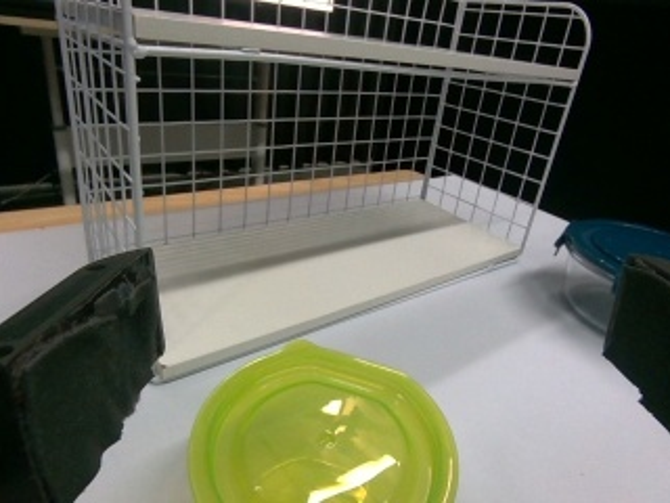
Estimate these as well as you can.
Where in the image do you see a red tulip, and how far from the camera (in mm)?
not in this picture
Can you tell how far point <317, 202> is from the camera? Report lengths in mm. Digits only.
572
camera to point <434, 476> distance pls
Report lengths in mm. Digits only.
173
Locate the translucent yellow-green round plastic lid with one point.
<323, 434>
